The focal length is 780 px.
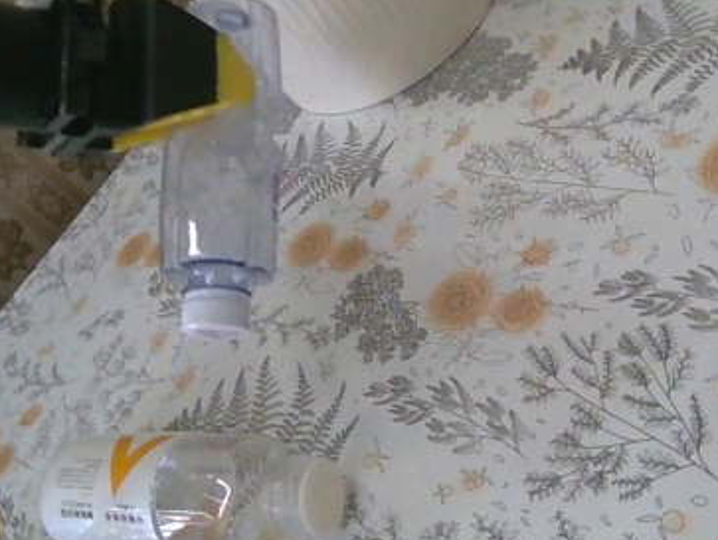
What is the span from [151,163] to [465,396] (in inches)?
19.28

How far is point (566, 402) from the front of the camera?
0.385 metres

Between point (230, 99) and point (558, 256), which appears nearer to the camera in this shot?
point (230, 99)

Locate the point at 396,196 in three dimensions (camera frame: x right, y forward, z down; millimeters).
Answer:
(27, 545, -52)

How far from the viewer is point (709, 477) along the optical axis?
0.329 meters

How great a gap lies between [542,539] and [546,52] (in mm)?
344

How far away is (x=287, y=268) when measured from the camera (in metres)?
0.564

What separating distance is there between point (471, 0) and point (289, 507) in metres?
0.413

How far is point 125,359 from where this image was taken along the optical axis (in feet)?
2.001

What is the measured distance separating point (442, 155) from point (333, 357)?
0.539ft

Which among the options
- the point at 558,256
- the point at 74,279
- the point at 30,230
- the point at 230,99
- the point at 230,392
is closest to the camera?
the point at 230,99

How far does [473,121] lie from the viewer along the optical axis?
54.9 centimetres

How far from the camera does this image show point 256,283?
0.390m

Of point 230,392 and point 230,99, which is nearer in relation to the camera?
point 230,99

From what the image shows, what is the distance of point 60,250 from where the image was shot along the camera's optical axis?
0.782 metres

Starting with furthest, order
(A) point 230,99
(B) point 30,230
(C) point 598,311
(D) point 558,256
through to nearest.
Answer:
(B) point 30,230, (D) point 558,256, (C) point 598,311, (A) point 230,99

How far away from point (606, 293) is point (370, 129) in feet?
0.876

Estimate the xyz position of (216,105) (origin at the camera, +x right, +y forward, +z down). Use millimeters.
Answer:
(-66, 356, -77)

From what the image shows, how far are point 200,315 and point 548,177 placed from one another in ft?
0.762

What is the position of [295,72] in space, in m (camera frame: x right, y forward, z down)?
(-0.051, 0.619, -0.161)

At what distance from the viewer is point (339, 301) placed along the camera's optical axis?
0.515m

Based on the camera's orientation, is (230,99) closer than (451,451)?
Yes

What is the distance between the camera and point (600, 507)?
34.7 cm
